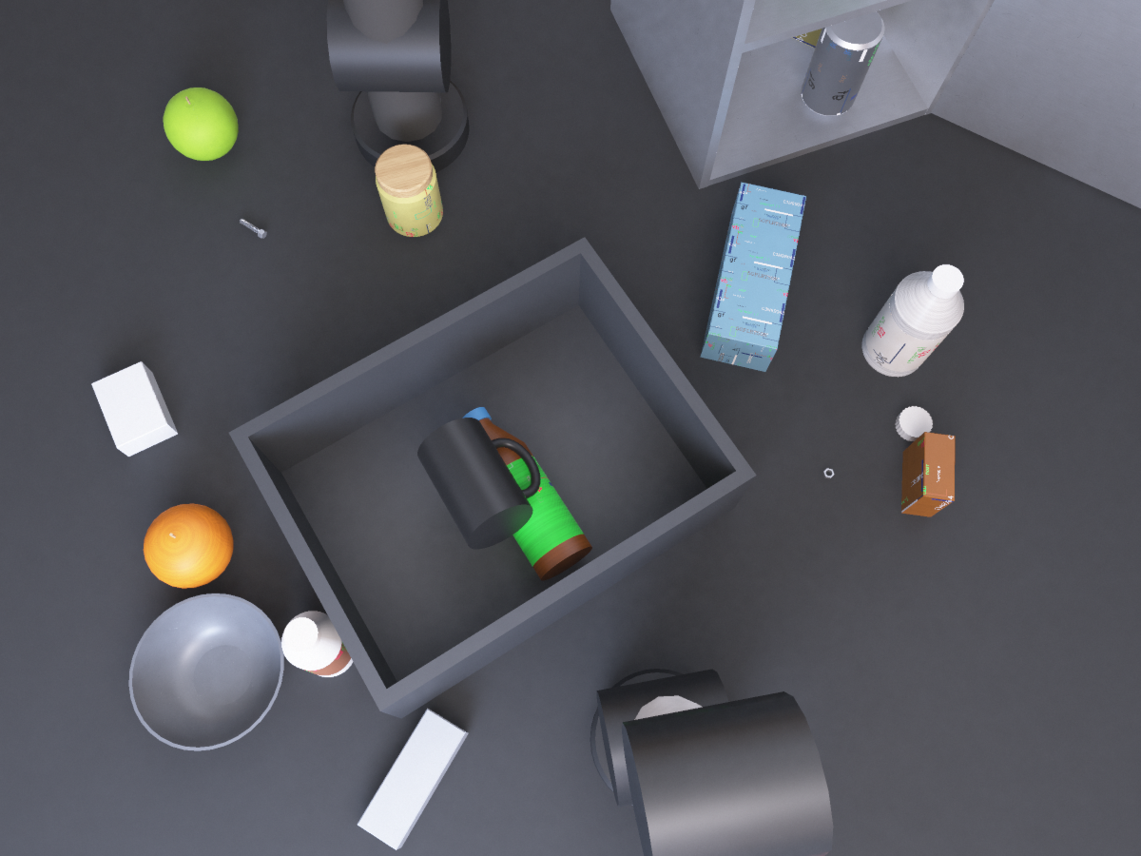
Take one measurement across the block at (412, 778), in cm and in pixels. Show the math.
True size ≈ 4.5 cm
Edges: (391, 766), (433, 791)
Size in pixels = √((433 − 391)² + (791 − 766)²) = 49 px
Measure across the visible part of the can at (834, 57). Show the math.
True size ≈ 6.3 cm
Edges: (815, 49), (866, 71)
Size in pixels = √((866 − 815)² + (71 − 49)²) = 56 px
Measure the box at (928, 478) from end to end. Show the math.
True size ≈ 8.8 cm
Edges: (928, 432), (928, 515)
Size in pixels = 515 − 432 = 83 px
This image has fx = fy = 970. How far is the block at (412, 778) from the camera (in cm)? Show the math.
Depth = focal length × true size ÷ size in pixels = 970 × 4.5 ÷ 49 = 89.1 cm
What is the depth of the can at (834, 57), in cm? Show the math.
Depth = focal length × true size ÷ size in pixels = 970 × 6.3 ÷ 56 = 109.1 cm
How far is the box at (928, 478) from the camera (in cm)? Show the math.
Depth = focal length × true size ÷ size in pixels = 970 × 8.8 ÷ 83 = 102.8 cm
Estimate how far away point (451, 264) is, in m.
1.11
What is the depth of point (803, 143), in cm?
116.2
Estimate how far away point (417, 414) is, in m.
1.05
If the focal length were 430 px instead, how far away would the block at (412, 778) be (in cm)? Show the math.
Depth = focal length × true size ÷ size in pixels = 430 × 4.5 ÷ 49 = 39.5 cm
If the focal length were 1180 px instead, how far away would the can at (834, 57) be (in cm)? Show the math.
Depth = focal length × true size ÷ size in pixels = 1180 × 6.3 ÷ 56 = 132.8 cm
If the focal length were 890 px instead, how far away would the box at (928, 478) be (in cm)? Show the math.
Depth = focal length × true size ÷ size in pixels = 890 × 8.8 ÷ 83 = 94.4 cm
